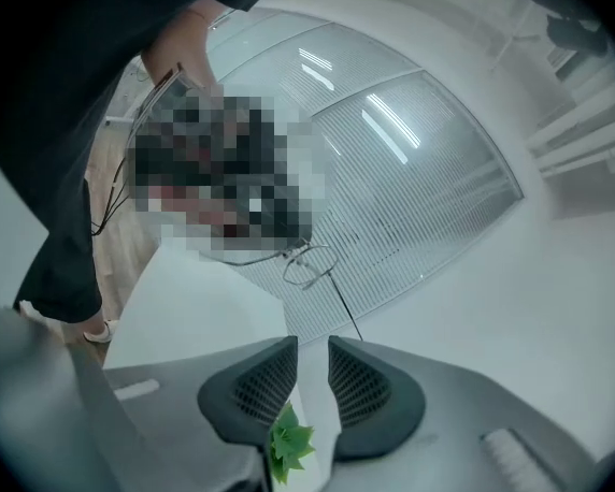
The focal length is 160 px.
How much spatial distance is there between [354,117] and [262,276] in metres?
0.964

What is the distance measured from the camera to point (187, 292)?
0.396 meters

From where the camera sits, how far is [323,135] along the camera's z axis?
73.0cm

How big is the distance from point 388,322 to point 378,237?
379 millimetres

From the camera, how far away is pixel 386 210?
68.7 centimetres

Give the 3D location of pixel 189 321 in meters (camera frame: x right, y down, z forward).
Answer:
(-0.317, 0.199, 0.356)

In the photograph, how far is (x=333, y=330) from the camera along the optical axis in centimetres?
71.7

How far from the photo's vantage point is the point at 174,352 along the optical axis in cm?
27.7

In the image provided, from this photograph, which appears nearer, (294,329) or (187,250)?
(187,250)

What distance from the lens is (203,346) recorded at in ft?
1.146

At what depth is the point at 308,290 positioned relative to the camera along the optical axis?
76.2cm

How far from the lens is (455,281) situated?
542mm

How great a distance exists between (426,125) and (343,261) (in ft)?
2.816

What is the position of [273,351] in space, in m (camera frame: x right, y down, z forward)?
(-0.019, 0.057, 0.077)

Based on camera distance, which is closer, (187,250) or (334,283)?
(187,250)

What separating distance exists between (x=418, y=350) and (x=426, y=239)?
0.488 metres

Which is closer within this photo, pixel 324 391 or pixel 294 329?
pixel 324 391

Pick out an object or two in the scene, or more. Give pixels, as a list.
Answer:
- glasses (310, 262)
